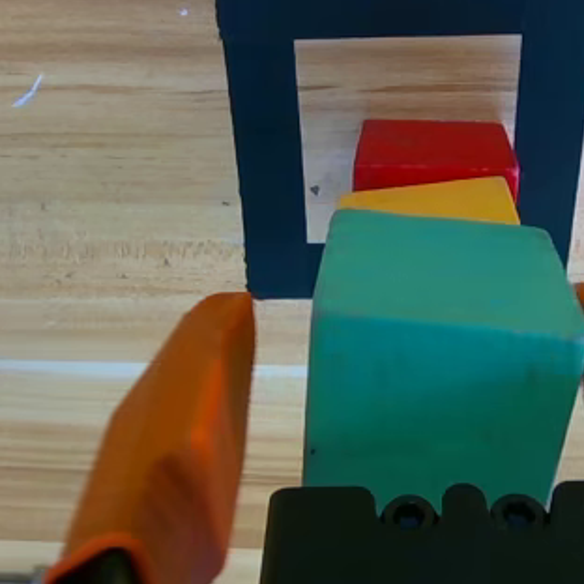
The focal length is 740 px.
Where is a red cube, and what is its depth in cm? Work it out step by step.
Pixel: (401, 152)
Edges: (357, 152), (515, 161)
Span in pixels = √((515 − 357)² + (161 − 152)²) = 158 px
True span ≈ 3.9 cm
Distance from the camera = focal length × true span ÷ span in pixels = 740 × 3.9 ÷ 158 = 18.3 cm
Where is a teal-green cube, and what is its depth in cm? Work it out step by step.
Pixel: (448, 349)
Edges: (309, 353), (580, 380)
Span in pixels = √((580 − 309)² + (380 − 353)²) = 272 px
True span ≈ 4.1 cm
Distance from the camera = focal length × true span ÷ span in pixels = 740 × 4.1 ÷ 272 = 11.2 cm
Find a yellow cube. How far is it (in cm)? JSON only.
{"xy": [468, 199], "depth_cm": 16.0}
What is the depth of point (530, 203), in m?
0.222
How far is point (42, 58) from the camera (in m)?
0.209
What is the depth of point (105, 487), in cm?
9.6
